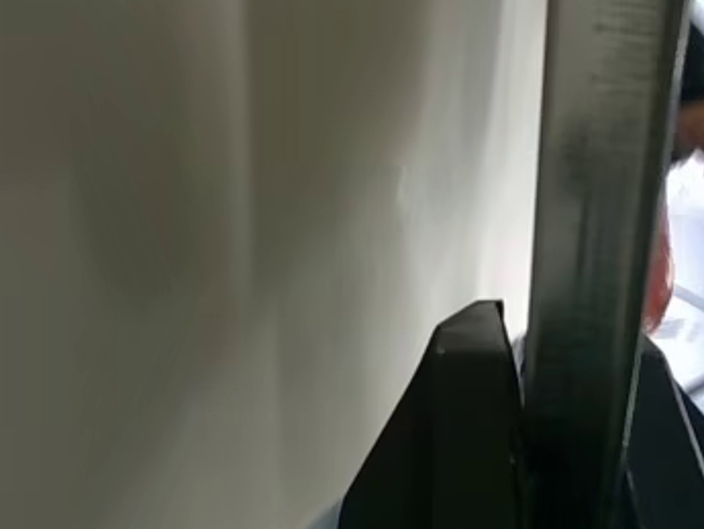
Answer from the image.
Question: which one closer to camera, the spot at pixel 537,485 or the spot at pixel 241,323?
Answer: The spot at pixel 537,485.

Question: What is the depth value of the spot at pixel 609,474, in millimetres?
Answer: About 60 mm.

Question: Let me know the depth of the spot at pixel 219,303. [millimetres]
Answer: About 91 mm.

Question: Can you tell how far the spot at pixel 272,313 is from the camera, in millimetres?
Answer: About 99 mm.

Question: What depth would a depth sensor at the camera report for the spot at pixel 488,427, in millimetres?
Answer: About 67 mm.

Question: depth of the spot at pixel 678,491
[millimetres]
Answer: About 60 mm.

